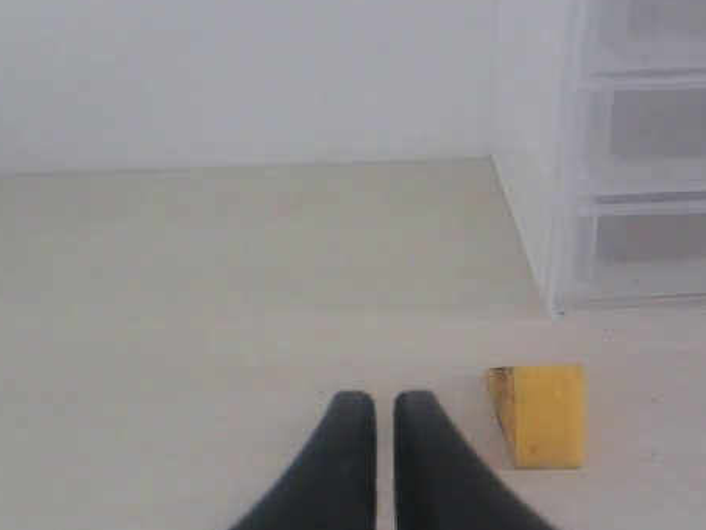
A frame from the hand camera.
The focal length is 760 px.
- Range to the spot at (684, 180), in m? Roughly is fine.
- The spot at (684, 180) sits about 0.43 metres away.
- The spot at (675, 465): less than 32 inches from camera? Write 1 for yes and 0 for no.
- 1
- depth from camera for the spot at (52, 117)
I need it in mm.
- About 684 millimetres.
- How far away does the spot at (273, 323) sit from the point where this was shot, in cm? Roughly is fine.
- Depth: 48 centimetres.
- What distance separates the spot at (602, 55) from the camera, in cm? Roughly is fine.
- Depth: 40 centimetres.
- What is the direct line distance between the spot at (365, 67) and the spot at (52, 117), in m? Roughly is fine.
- I get 0.28 metres.
